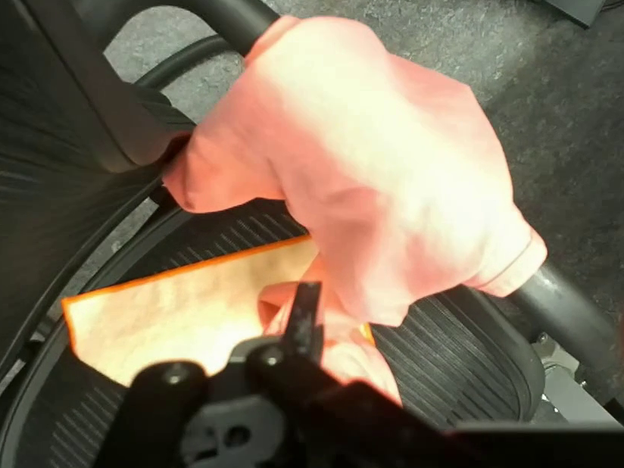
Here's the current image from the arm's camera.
The orange cloth seen at (168, 316) and the point at (188, 261) sit about 5.5 centimeters from each other.
Of the point at (524, 346) and the point at (136, 442), the lower depth value goes to the point at (136, 442).
In camera coordinates, the orange cloth seen at (168, 316) has a depth of 53.8 centimeters.
Of the point at (242, 386) and the point at (134, 204), the one sitting further away is the point at (134, 204).
